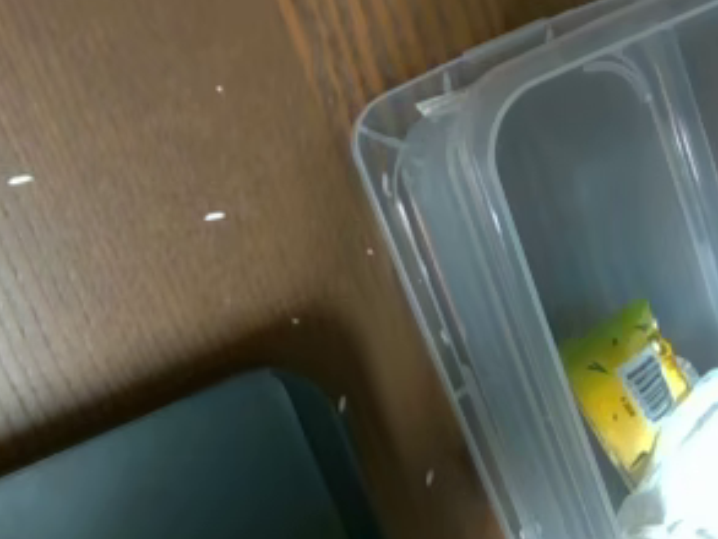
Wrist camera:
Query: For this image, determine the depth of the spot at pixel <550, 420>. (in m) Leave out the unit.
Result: 0.223
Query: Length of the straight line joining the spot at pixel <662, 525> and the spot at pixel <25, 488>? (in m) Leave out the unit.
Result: 0.240
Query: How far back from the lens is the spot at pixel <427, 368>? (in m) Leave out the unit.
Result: 0.321
